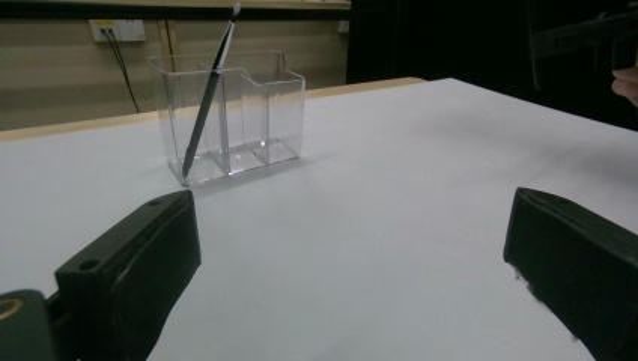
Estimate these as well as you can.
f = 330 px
Q: How far does pixel (373, 245) lie from the point of view of this shot?
A: roughly 24.5 cm
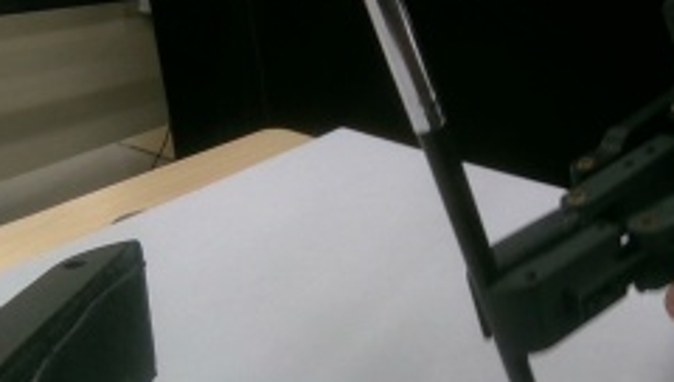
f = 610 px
Q: How far does pixel (268, 66) lie from the point of view of this shot?
A: roughly 152.9 cm
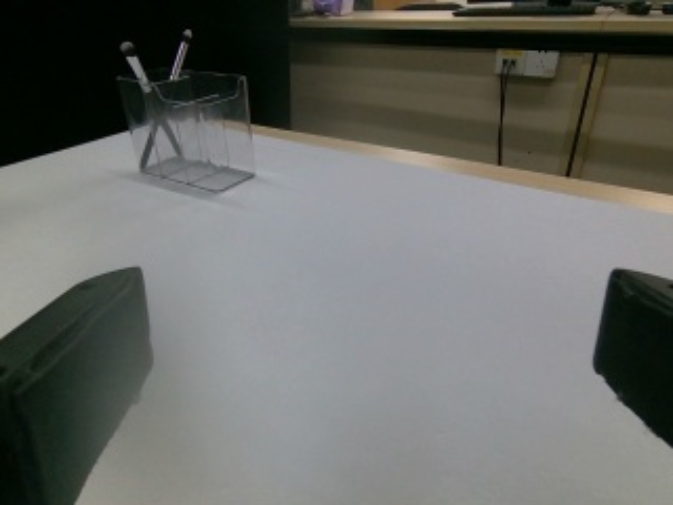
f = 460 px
Q: How far does pixel (621, 68) lie from the point of view of this shot?
A: roughly 128.1 cm
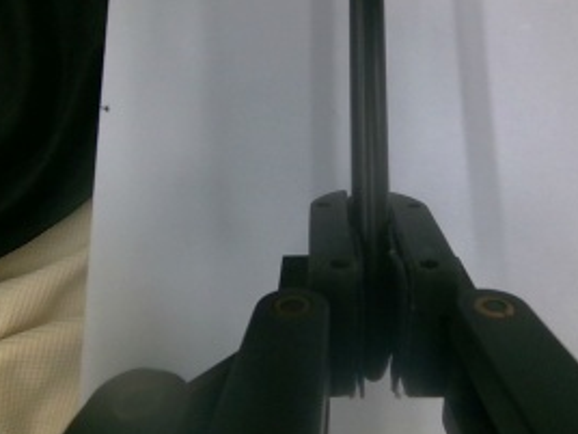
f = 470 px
Q: How far does pixel (126, 78) lie from the point of view of this shot?
A: roughly 15.9 cm
